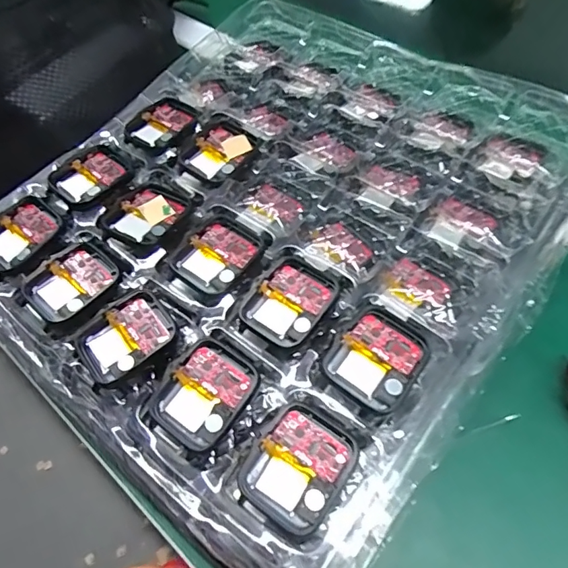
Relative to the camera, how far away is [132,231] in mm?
252

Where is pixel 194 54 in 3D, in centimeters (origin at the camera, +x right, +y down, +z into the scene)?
(-6.2, -16.0, 32.8)

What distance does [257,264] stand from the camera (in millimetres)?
236

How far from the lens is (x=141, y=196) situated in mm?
265

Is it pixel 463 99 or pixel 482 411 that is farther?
pixel 463 99

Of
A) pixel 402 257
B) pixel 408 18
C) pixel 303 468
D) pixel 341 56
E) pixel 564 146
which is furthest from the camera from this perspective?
pixel 408 18

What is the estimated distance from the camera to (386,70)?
1.041 ft

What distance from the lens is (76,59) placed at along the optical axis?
0.380m

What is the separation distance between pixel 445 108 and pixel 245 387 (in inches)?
8.34

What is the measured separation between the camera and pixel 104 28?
0.384 meters

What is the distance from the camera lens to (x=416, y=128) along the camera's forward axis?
289 millimetres

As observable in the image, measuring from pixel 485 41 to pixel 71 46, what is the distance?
3.374 feet

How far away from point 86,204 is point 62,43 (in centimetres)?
19.0

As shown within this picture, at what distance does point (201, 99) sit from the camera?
12.26 inches

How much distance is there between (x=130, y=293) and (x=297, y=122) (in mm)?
151

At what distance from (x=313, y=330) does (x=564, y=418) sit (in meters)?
0.157

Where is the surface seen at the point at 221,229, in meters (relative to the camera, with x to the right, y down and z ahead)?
(-0.033, -0.029, 0.252)

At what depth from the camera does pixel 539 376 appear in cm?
26.5

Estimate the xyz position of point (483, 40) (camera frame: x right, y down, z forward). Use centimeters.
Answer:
(46.4, -56.5, 109.0)

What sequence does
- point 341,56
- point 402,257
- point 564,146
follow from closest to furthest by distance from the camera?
1. point 402,257
2. point 564,146
3. point 341,56

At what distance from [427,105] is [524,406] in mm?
188

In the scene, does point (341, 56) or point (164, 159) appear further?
point (341, 56)
